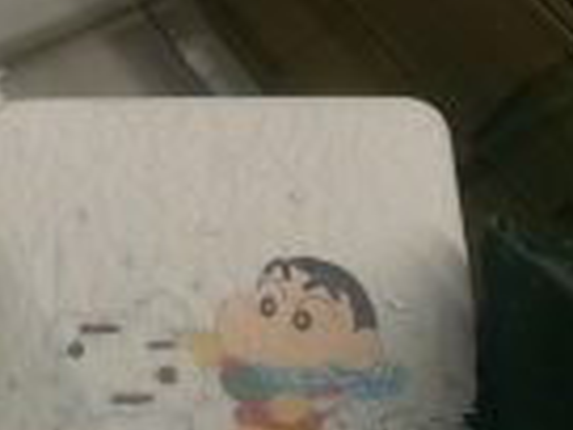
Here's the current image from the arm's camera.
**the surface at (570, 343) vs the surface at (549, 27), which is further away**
The surface at (549, 27)

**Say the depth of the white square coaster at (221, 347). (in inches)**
Approx. 3.4in

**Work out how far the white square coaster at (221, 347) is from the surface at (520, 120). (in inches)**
Approx. 3.4in

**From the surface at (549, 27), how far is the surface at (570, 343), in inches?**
Approx. 3.0in

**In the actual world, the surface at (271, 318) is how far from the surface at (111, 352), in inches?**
Approx. 0.6in

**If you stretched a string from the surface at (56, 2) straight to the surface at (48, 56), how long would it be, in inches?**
Approx. 0.6in

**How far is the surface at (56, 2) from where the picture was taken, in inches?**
Approx. 7.1in

